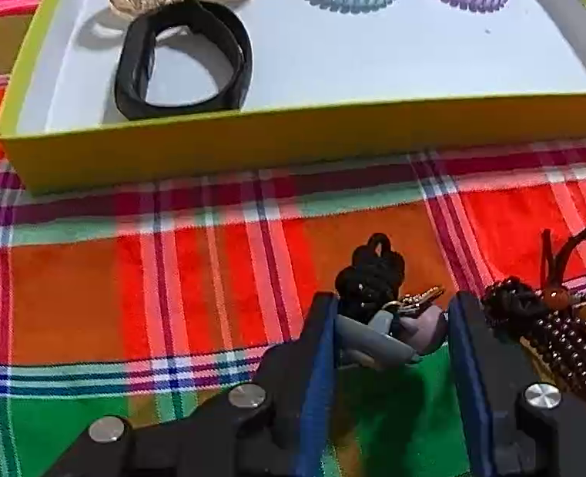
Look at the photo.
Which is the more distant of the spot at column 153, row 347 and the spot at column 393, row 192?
the spot at column 393, row 192
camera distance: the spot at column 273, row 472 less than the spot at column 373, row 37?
yes
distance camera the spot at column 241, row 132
roughly 14.7 centimetres
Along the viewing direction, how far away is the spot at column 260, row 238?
roughly 15.8 centimetres
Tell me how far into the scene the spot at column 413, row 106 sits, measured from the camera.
roughly 14.7 centimetres
